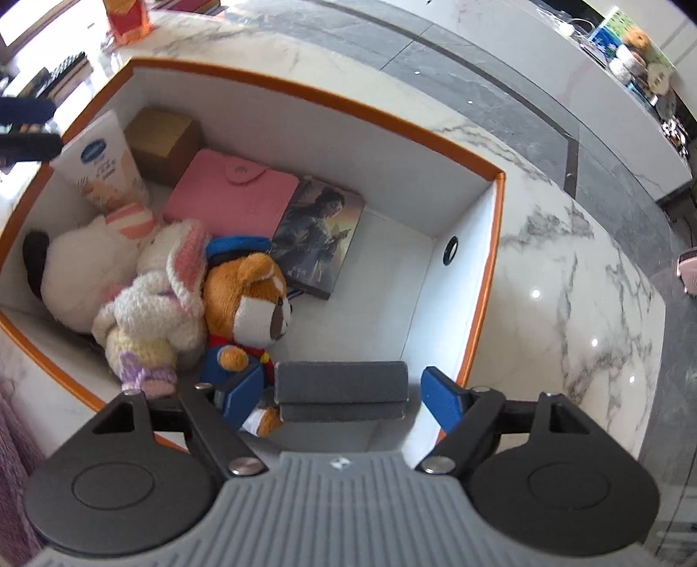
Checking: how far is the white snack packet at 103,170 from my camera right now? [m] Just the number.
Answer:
0.178
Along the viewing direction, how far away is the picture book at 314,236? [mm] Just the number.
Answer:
244
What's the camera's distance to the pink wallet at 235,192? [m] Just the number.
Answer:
0.247
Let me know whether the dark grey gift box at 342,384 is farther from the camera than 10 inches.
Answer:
no
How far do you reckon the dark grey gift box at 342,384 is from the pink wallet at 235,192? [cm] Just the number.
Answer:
17.9
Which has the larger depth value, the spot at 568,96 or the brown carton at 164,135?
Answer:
spot at 568,96
